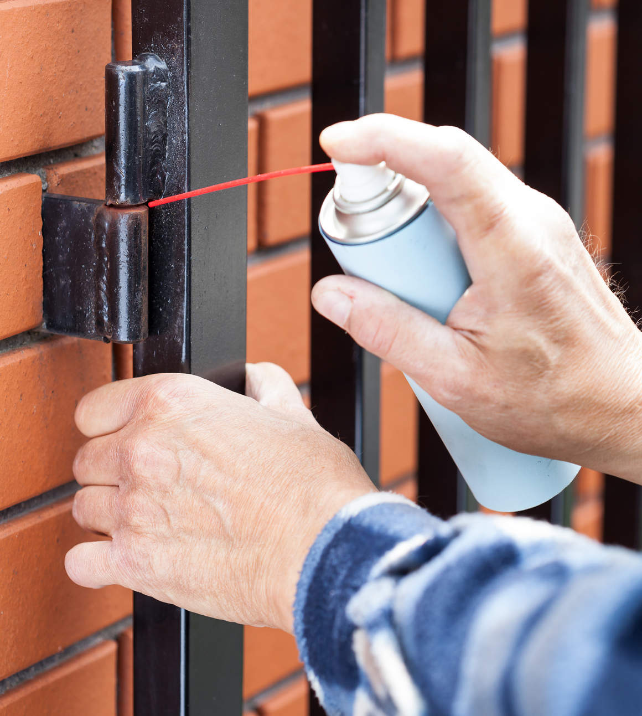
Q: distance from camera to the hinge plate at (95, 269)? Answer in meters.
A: ~0.644 m
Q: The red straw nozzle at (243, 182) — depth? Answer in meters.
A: ~0.642 m
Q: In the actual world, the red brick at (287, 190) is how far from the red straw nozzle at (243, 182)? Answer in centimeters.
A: ~23.4 cm
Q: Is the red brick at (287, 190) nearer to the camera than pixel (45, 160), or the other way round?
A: pixel (45, 160)
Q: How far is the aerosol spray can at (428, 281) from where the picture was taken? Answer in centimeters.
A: ~62.9 cm
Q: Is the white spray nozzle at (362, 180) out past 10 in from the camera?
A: yes
